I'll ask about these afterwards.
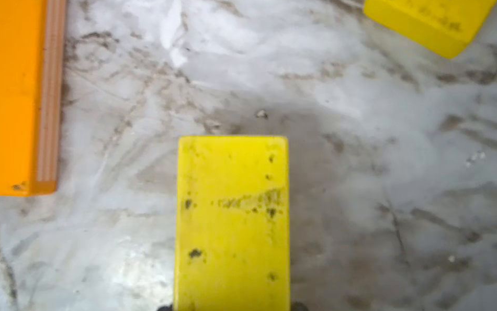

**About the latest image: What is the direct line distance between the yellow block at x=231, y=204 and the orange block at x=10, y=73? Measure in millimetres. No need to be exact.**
~98 millimetres

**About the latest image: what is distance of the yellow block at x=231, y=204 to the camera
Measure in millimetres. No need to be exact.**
~91 millimetres

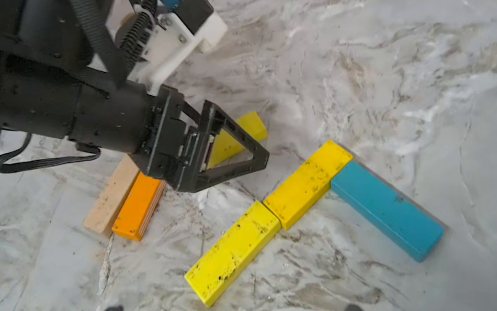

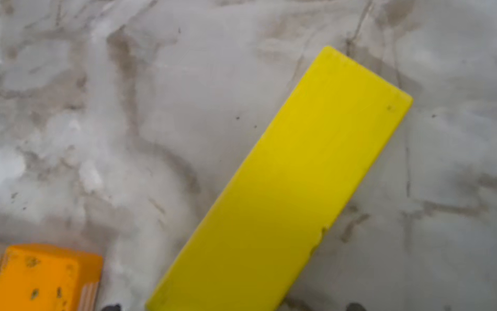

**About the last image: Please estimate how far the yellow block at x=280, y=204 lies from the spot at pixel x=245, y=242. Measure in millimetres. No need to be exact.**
~14 millimetres

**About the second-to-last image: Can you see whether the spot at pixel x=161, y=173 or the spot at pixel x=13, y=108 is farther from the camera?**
the spot at pixel x=161, y=173

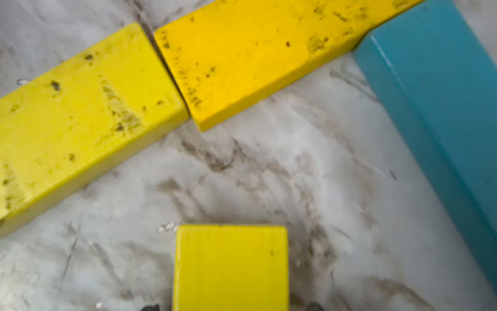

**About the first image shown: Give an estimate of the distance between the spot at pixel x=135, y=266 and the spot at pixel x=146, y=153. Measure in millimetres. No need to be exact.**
~37 millimetres

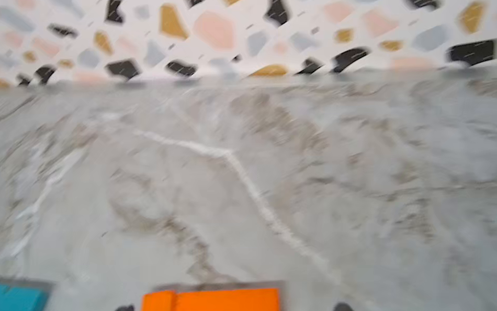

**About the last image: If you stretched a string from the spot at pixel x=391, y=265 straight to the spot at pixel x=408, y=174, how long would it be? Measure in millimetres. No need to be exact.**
~94 millimetres

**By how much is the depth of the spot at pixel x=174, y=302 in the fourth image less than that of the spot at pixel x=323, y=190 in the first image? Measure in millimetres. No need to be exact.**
23 millimetres

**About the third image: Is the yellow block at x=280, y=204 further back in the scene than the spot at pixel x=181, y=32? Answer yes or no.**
no

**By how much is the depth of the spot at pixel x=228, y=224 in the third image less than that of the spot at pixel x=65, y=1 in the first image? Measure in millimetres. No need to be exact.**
32 millimetres

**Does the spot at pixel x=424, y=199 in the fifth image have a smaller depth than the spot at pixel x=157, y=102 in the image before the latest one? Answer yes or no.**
no

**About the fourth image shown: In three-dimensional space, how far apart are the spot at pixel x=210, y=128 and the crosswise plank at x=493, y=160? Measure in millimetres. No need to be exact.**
~81 millimetres

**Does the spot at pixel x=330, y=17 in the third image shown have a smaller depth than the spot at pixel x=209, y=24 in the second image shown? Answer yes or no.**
yes

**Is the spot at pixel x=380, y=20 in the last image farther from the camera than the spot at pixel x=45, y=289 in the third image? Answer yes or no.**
yes

